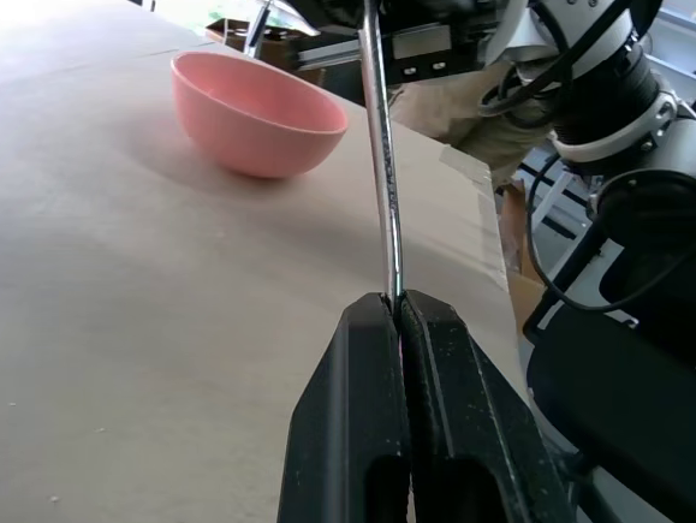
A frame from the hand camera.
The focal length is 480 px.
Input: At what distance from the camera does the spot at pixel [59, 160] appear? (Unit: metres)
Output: 0.275 metres
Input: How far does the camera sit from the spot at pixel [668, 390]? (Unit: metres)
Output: 0.852 metres
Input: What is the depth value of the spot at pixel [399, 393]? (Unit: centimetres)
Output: 6.4 centimetres
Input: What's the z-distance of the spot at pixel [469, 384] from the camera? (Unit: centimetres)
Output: 6.5 centimetres
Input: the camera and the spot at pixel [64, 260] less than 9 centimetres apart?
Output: No
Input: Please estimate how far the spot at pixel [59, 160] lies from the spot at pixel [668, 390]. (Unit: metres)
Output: 0.991 metres
